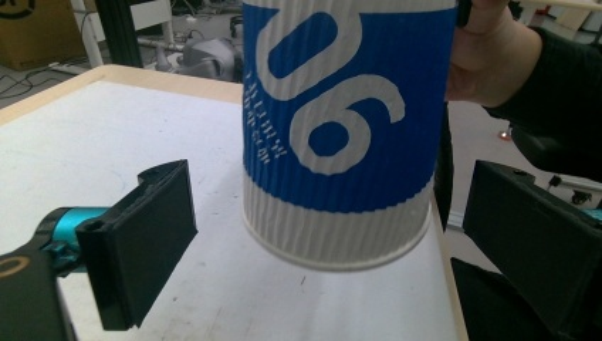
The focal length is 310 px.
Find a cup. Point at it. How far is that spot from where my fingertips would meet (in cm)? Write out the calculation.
Where the fingertips would meet: at (327, 190), depth ≈ 11.4 cm
Cup: at (348, 58), depth ≈ 7.4 cm
Ahead = object depth - fingertip depth = 7.4 - 11.4 = -4.0 cm
Right of the fingertips ≈ 0.2 cm
Down from the fingertips ≈ -3.4 cm
Total distance = sqrt(ahead^2 + right^2 + down^2) = sqrt((-4.0)^2 + 0.2^2 + (-3.4)^2) = 5.3 cm
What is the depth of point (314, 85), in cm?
7.8
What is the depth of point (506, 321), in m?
0.314
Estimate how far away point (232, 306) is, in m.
0.217
